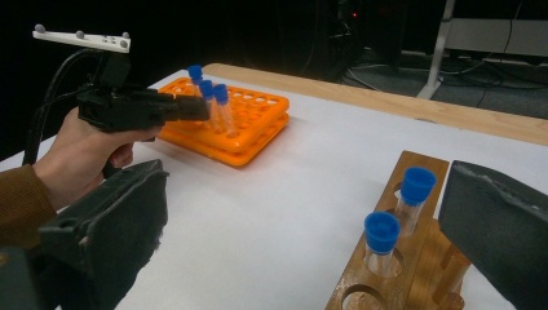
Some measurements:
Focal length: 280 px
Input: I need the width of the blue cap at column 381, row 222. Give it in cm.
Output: 1.6 cm
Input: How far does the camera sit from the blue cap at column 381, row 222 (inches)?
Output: 5.6 in
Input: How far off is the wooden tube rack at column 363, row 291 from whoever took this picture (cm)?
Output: 15.6 cm
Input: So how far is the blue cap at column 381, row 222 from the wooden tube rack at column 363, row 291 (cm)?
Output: 4.5 cm
